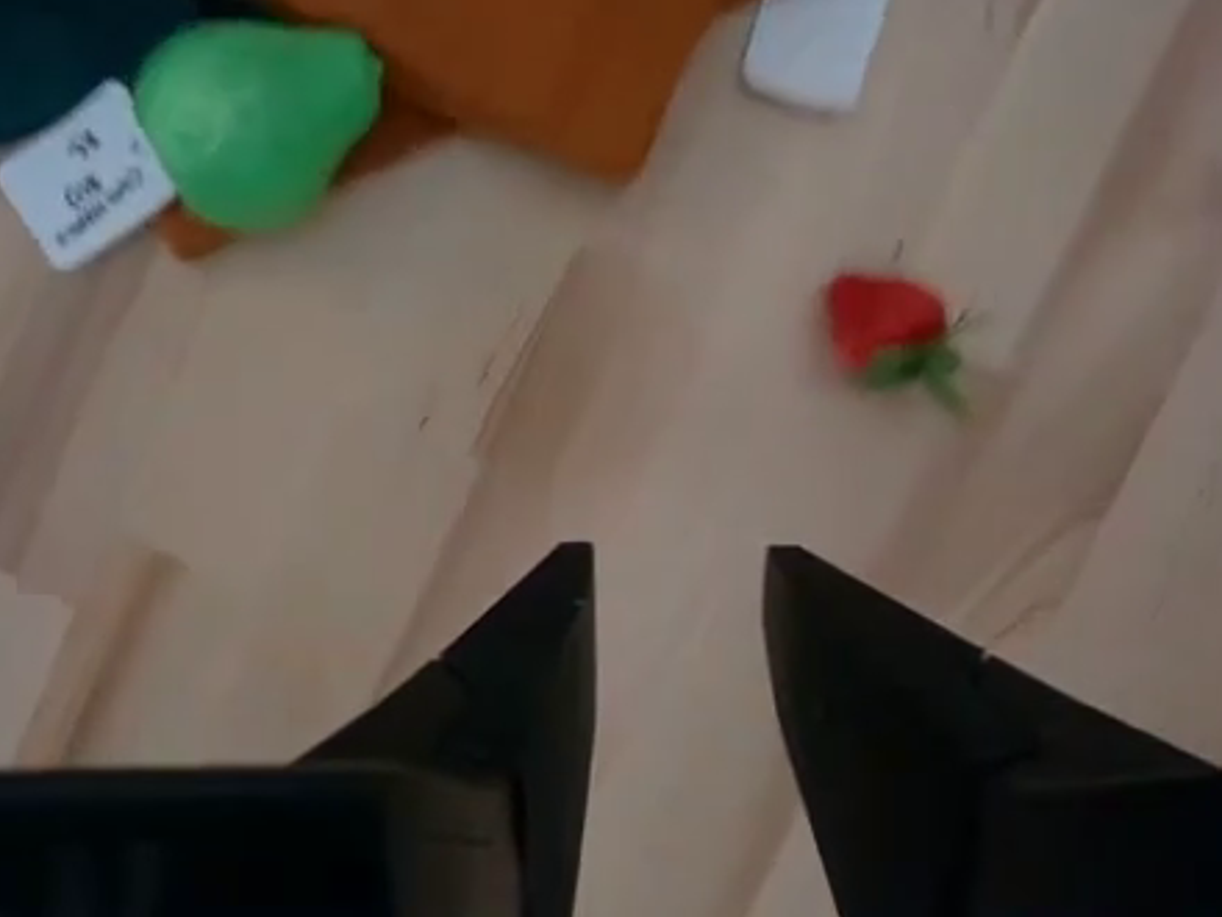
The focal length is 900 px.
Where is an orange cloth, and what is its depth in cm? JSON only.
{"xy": [529, 23], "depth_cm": 24.5}
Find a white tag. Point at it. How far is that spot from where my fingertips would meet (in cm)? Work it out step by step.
Where the fingertips would meet: at (684, 594), depth ≈ 11.0 cm
White tag: at (84, 179), depth ≈ 25.9 cm
Forward = object depth − fingertip depth = 25.9 − 11.0 = 14.9 cm
Right of the fingertips ≈ -16.0 cm
Down from the fingertips ≈ -9.4 cm
Distance = √(forward² + right² + down²) = √(14.9² + (-16.0)² + (-9.4)²) = 23.8 cm
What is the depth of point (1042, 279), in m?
0.28
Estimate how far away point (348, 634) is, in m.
0.28
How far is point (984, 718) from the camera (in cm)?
6.4
